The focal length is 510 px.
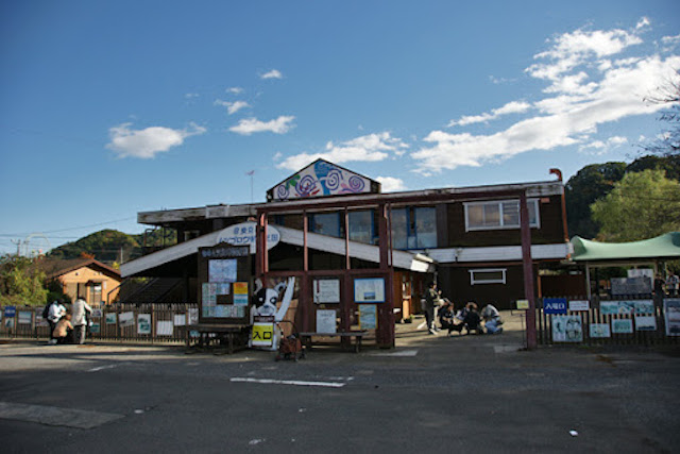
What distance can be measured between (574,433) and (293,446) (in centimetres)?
317

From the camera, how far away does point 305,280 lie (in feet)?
46.1

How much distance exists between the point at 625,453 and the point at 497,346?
27.4 ft

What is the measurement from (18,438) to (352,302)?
8.56 m

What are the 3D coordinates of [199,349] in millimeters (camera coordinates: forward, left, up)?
(14305, 3938, -3418)

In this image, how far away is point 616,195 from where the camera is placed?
1959 inches

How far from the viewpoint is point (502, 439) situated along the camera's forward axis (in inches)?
223

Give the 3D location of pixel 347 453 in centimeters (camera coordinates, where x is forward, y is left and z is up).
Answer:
(538, -8, -238)

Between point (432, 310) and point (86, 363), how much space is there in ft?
33.4

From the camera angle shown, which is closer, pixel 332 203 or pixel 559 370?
pixel 559 370

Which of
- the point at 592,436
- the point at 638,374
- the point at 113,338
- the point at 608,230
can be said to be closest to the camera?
the point at 592,436

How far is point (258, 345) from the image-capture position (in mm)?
13406

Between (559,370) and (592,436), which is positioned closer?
(592,436)

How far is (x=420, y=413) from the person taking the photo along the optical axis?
6.91 meters

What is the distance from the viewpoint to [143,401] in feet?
26.9

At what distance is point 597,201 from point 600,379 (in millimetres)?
49688

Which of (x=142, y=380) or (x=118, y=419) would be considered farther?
(x=142, y=380)

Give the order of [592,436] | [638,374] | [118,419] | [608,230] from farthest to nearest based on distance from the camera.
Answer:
1. [608,230]
2. [638,374]
3. [118,419]
4. [592,436]

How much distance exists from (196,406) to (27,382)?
187 inches

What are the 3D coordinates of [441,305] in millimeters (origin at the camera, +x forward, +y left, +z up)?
(17844, -3541, -2744)

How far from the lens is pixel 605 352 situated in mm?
11539

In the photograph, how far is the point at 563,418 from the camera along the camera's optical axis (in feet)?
21.0

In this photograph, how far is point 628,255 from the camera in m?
24.6
